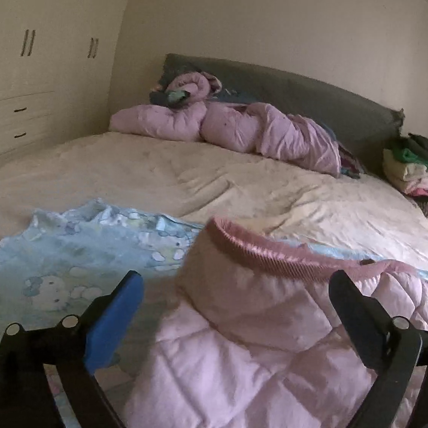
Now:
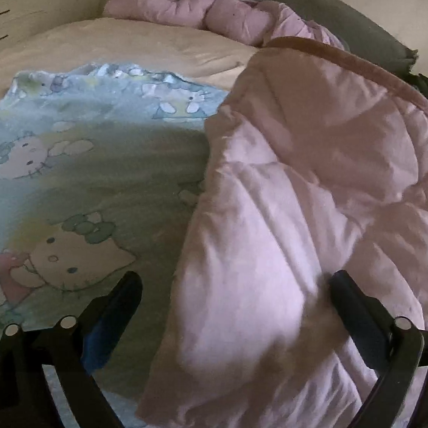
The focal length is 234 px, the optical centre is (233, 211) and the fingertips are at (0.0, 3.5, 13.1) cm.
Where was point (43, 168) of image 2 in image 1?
[67, 307]
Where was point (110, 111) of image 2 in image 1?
[113, 259]
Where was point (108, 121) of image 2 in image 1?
[112, 270]
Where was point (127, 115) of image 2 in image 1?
[126, 265]
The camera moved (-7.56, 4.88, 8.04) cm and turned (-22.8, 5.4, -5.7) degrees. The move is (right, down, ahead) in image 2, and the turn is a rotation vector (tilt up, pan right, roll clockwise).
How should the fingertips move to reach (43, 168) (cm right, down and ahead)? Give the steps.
Same point in image 1: (67, 307)
Lens distortion: too large to triangulate
Depth ≈ 16.0 cm
Right of the camera ≈ -17.6 cm
Down from the camera ≈ -4.0 cm
From the fingertips = (right, down, depth) - fingertips = (-17.6, -4.0, 16.0) - (0.0, 3.5, 13.1) = (-17.6, -7.5, 2.9) cm
Between the fingers? no
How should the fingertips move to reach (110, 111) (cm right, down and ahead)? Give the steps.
Same point in image 1: (113, 259)
Lens distortion: too large to triangulate
Depth ≈ 23.9 cm
Right of the camera ≈ -15.2 cm
Down from the camera ≈ -12.4 cm
From the fingertips = (right, down, depth) - fingertips = (-15.2, -12.4, 23.9) - (0.0, 3.5, 13.1) = (-15.2, -15.9, 10.8) cm
Between the fingers? no
